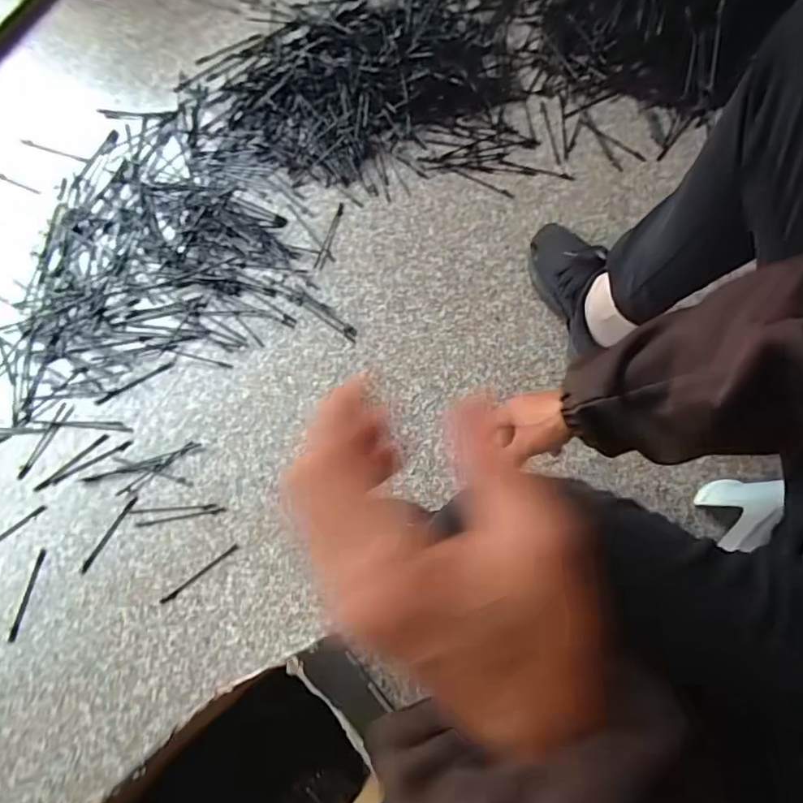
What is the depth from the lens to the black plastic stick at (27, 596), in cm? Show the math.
Edge pixels: (43, 549), (9, 643)
Real size parallel to the image plane: about 12.8 cm
Apparent size = sqrt((43 - 9)^2 + (643 - 549)^2) = 100 px
Focal length: about 520 px
Depth = focal length * real size / apparent size = 520 * 12.8 / 100 = 66.6 cm
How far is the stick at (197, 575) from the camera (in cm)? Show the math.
Edge pixels: (160, 605), (239, 545)
Real size parallel to the image plane: about 12.6 cm
Apparent size = sqrt((239 - 160)^2 + (605 - 545)^2) = 99 px
Depth = focal length * real size / apparent size = 520 * 12.6 / 99 = 66.2 cm
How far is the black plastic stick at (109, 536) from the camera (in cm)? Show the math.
Edge pixels: (137, 495), (80, 574)
Real size parallel to the image plane: about 12.7 cm
Apparent size = sqrt((137 - 80)^2 + (574 - 495)^2) = 97 px
Depth = focal length * real size / apparent size = 520 * 12.7 / 97 = 68.1 cm
